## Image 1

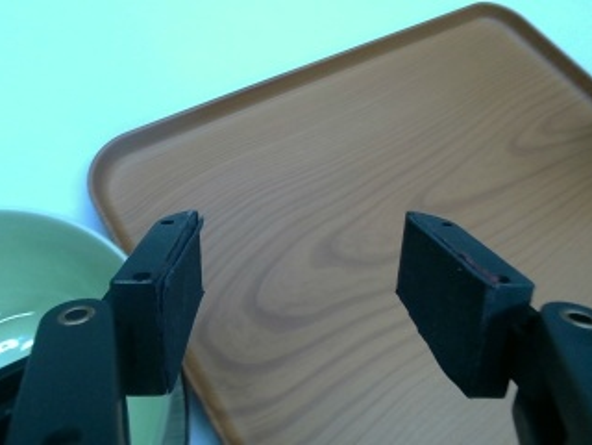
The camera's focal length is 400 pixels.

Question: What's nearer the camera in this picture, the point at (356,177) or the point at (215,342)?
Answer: The point at (215,342).

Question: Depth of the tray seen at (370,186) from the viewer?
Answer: 25.8 cm.

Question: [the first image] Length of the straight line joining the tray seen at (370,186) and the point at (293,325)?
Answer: 10.3 cm.

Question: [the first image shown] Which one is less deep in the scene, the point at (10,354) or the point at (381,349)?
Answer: The point at (10,354).

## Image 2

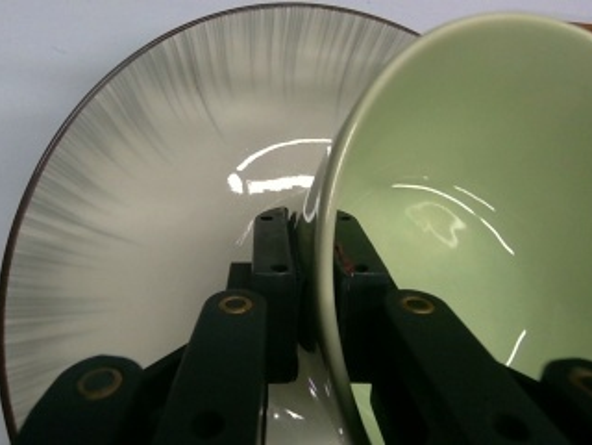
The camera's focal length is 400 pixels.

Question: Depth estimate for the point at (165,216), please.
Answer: 12.5 cm.

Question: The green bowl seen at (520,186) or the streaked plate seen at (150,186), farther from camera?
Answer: The green bowl.

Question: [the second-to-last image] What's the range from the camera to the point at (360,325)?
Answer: 21.7 cm.

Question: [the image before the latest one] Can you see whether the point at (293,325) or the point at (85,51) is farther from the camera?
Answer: The point at (85,51).

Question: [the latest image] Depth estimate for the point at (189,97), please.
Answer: 12.5 cm.

